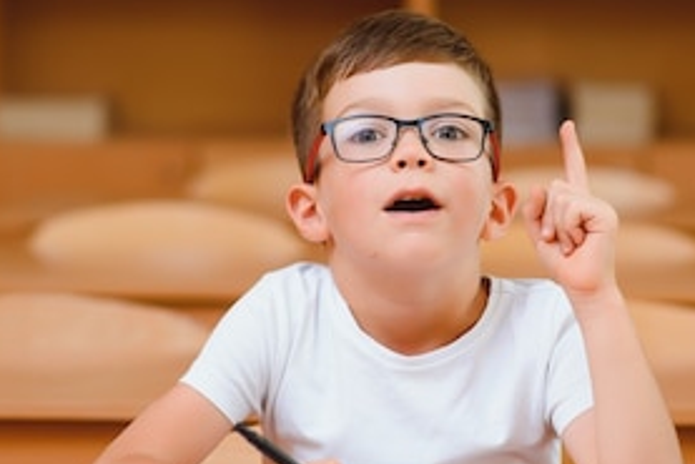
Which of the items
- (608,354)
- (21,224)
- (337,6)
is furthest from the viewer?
(337,6)

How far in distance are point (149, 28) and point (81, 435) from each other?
2.86 meters

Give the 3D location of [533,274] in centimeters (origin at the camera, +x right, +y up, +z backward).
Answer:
(30, -7, -354)

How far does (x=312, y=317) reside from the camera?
6.77ft

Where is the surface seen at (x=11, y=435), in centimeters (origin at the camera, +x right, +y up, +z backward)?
(-39, -24, -260)

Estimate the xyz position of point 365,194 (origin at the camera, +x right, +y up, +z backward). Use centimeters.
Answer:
(2, 3, -188)

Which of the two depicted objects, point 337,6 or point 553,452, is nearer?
point 553,452

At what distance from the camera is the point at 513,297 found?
6.79 feet

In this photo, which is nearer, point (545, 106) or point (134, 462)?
point (134, 462)

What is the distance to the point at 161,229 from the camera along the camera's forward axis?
389 centimetres

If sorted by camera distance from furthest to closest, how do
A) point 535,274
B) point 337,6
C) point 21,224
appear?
point 337,6, point 21,224, point 535,274

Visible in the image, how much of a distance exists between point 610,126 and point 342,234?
312 centimetres

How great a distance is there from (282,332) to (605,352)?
0.36 meters

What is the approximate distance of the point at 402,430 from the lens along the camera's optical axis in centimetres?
203

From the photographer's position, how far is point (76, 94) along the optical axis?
535 cm

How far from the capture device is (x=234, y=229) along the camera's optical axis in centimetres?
383

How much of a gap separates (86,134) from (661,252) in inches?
67.7

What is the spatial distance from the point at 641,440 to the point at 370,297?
0.32 meters

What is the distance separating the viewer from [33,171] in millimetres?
4913

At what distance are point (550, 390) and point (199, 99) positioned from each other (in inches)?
134

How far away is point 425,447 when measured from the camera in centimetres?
203

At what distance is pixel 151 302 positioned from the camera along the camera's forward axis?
3.47 metres
